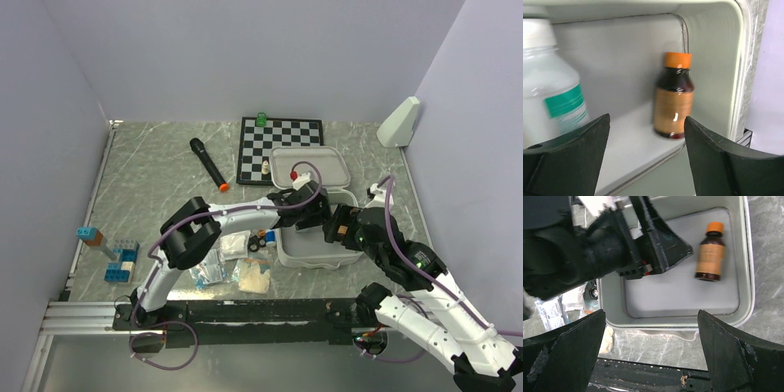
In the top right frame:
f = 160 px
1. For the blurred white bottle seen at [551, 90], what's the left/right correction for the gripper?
left: 5.8 cm
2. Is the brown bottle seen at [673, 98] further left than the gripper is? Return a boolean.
false
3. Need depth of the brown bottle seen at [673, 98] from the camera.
18.1 cm
